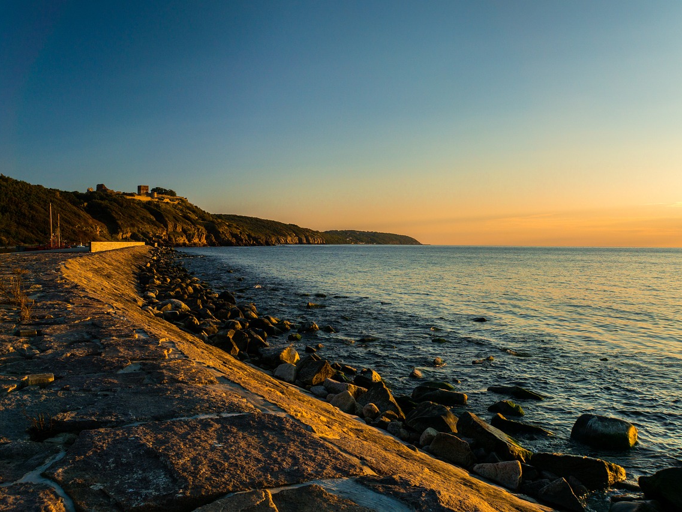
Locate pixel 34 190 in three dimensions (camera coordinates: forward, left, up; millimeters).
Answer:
(62546, 48007, 10192)

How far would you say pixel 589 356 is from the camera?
40.8ft

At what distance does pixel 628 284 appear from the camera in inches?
1454

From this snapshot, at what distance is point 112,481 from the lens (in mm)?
2463

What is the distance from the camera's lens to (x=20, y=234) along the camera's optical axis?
4699cm

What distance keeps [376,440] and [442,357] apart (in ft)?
24.3

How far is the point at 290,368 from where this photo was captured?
9034 mm

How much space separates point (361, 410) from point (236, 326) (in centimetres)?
674

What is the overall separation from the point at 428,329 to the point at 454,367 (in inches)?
186

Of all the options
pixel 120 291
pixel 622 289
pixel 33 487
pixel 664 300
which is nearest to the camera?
pixel 33 487

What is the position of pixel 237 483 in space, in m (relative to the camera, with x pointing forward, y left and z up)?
(2.57, 0.66, -1.45)

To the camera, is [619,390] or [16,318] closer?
[16,318]

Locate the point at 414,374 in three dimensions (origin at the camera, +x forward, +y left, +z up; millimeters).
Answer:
(10253, -1841, -2966)

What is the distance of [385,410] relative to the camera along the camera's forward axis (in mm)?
7471

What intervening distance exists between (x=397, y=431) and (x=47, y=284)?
416 inches

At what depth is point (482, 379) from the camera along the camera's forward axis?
398 inches

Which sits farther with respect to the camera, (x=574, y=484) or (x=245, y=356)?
(x=245, y=356)

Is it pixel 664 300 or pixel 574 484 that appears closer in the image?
pixel 574 484

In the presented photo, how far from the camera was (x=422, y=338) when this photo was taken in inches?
559

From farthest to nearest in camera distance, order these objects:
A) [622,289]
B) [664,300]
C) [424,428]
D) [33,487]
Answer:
[622,289], [664,300], [424,428], [33,487]

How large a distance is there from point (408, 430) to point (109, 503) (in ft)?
17.1

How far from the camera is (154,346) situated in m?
5.94

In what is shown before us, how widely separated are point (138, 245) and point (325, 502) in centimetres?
6786
